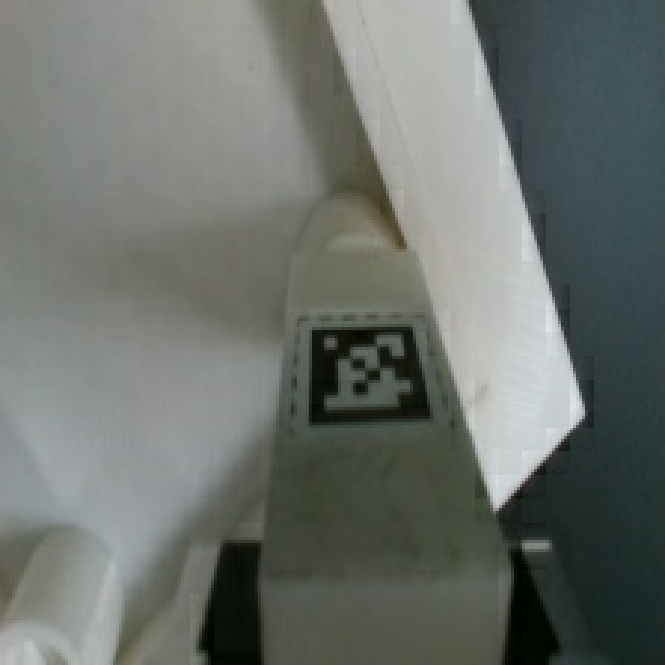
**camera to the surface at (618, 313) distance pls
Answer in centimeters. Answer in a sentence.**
The z-distance from the camera to the surface at (618, 313) is 15.3 centimeters.

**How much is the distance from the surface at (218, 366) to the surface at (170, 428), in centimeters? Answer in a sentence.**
The estimated distance from the surface at (170, 428) to the surface at (218, 366) is 2.1 centimeters.

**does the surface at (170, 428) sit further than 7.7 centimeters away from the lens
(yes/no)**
yes

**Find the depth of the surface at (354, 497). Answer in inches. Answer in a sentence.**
The distance between the lens and the surface at (354, 497) is 2.6 inches.

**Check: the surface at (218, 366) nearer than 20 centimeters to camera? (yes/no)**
yes

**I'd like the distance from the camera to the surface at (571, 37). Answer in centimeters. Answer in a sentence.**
The depth of the surface at (571, 37) is 13.5 centimeters.

